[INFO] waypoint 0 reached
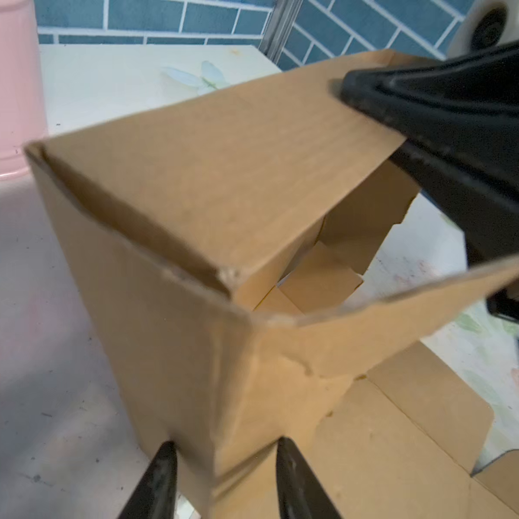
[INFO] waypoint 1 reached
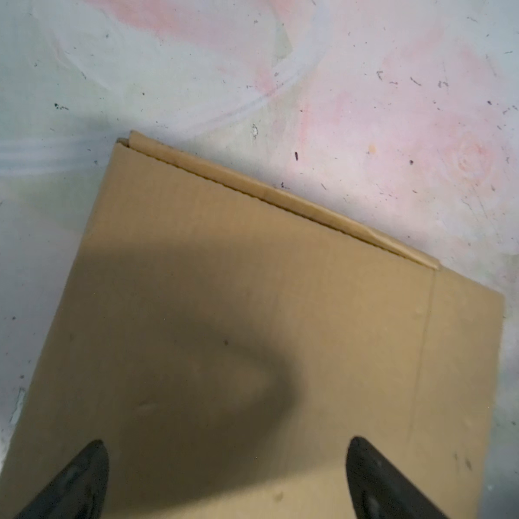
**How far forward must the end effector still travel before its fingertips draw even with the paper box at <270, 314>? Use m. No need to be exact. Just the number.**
0.04

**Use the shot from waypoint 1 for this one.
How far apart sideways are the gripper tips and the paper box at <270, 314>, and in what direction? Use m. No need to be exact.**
right by 0.02

